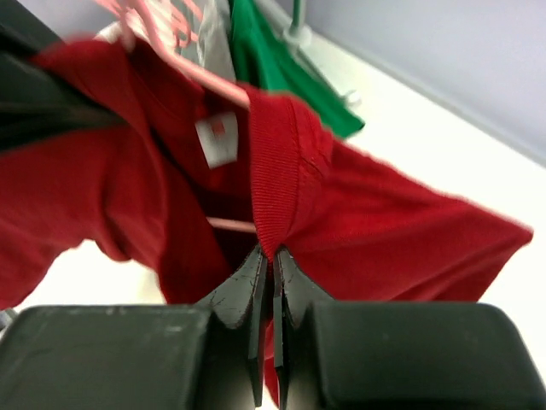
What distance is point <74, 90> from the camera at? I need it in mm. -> 134 millimeters
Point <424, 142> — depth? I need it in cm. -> 58.1 centimeters
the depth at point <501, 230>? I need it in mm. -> 164 millimeters
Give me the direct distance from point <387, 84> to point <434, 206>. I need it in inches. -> 21.5 inches
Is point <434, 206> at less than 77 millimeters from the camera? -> nope
